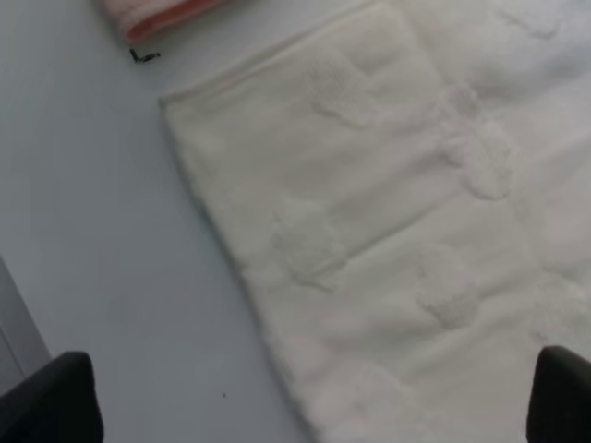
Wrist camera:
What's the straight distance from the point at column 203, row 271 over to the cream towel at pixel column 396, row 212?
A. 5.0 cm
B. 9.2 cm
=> B.
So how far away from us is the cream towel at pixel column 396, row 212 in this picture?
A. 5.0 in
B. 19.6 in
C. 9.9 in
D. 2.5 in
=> C.
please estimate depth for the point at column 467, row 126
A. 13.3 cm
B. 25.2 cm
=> B.
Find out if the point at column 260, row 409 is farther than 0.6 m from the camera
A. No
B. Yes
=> A.
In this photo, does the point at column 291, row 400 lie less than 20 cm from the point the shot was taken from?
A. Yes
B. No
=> B.
